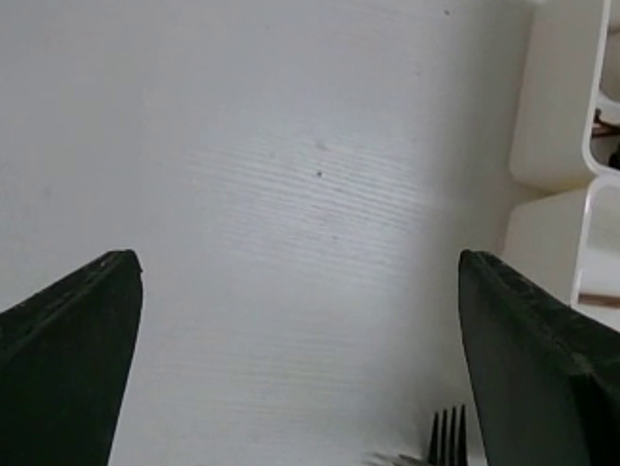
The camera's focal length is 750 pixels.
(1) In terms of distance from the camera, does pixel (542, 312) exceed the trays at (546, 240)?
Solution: Nope
